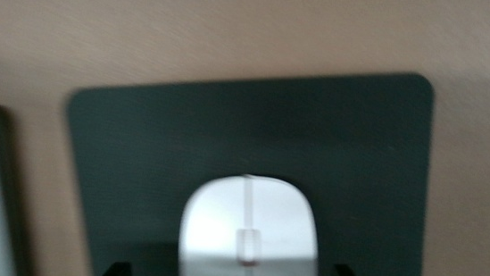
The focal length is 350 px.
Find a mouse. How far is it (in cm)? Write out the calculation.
Pixel: (249, 248)
Endpoints: (179, 269), (316, 269)
Apparent span = 316 - 179 = 137 px
Actual span ≈ 6.2 cm
Distance from the camera = focal length · actual span / apparent span = 350 · 6.2 / 137 = 15.8 cm
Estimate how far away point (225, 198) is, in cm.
15.5
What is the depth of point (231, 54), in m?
0.150
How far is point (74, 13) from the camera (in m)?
0.147
